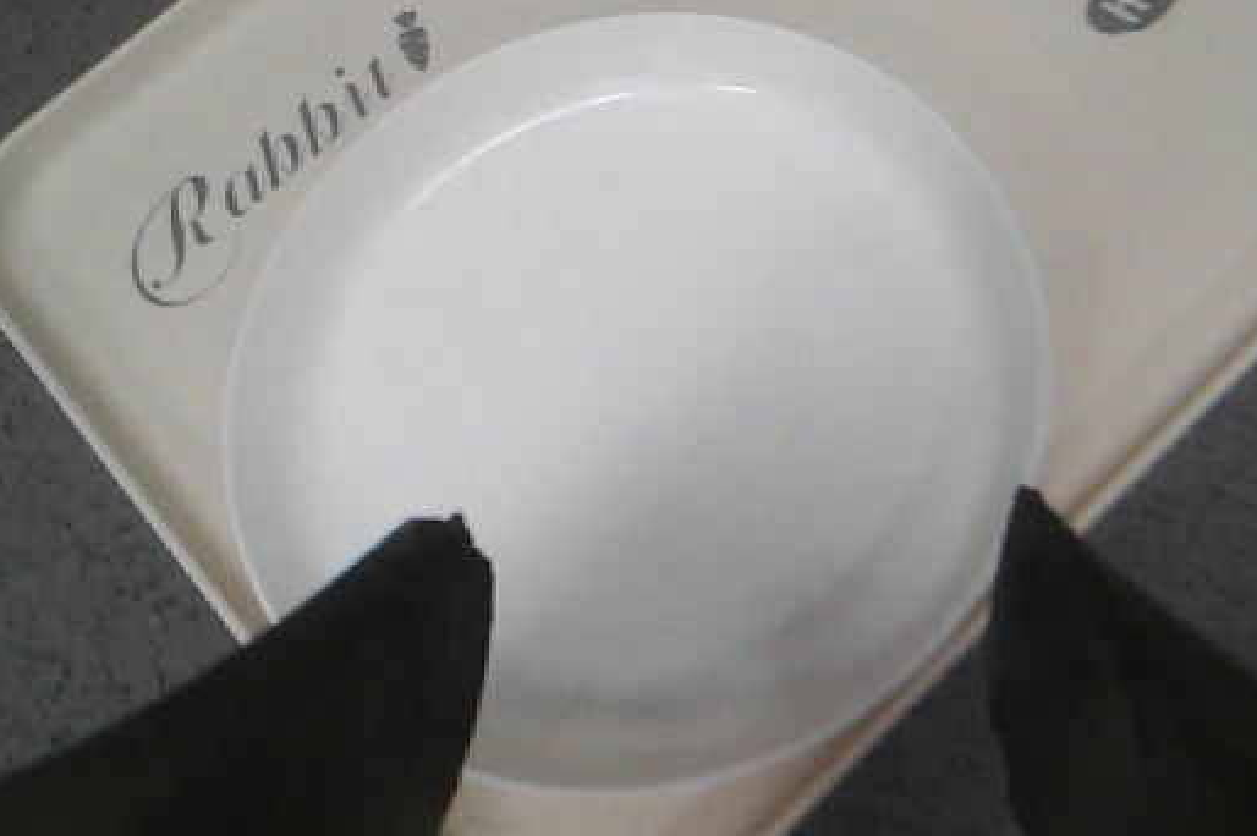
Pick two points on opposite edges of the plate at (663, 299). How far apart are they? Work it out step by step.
Real span ≈ 18.0 cm
Edges: (340, 156), (947, 631)
Span in the image = √((947 − 340)² + (631 − 156)²) = 771 px
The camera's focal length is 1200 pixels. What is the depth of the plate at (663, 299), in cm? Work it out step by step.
Distance from the camera = focal length × real span / span in the image = 1200 × 18.0 / 771 = 28.0 cm
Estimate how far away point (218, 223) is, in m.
0.316
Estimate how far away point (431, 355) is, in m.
0.294
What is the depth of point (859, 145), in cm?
29.1
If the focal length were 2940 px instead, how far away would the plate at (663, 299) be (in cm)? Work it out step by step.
Distance from the camera = focal length × real span / span in the image = 2940 × 18.0 / 771 = 68.6 cm
